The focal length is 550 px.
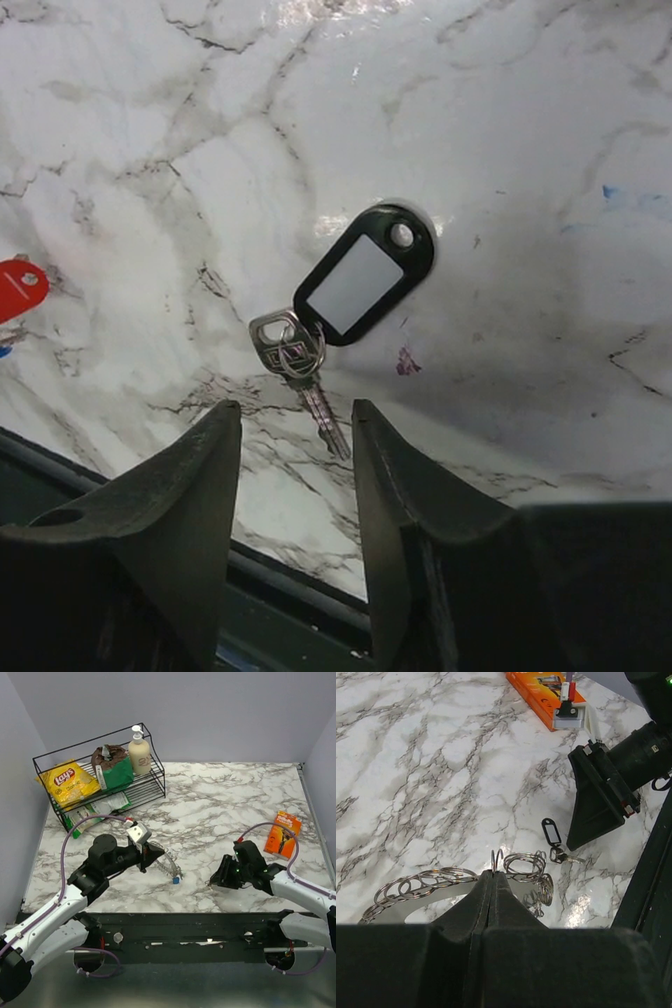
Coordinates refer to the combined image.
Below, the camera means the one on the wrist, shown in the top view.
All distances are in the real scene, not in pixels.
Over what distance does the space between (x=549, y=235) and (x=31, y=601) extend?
10.9 centimetres

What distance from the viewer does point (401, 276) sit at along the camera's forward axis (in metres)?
0.136

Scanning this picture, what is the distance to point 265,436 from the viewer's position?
0.640ft

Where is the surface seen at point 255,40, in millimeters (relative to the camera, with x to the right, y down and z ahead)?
(-19, -71, 131)

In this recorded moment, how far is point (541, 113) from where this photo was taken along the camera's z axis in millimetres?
107

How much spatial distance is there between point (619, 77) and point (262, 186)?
8.7 centimetres

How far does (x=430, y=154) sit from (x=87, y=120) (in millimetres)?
117

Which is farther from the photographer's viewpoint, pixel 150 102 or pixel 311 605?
pixel 311 605

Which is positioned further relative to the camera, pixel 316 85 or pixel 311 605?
pixel 311 605

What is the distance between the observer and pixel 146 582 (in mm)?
66

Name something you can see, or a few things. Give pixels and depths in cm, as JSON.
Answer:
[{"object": "black tag", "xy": [363, 280], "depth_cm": 14.2}, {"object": "metal key", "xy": [303, 367], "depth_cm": 16.8}]

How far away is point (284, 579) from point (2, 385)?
195mm

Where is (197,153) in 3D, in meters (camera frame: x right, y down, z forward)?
(-0.040, -0.052, 0.156)

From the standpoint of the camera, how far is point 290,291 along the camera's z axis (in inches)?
6.29

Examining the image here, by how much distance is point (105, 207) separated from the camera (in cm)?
18.7

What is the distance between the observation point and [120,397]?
0.238m

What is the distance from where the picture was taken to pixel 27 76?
0.588 feet

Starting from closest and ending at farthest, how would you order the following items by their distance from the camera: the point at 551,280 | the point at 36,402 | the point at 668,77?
the point at 668,77 → the point at 551,280 → the point at 36,402
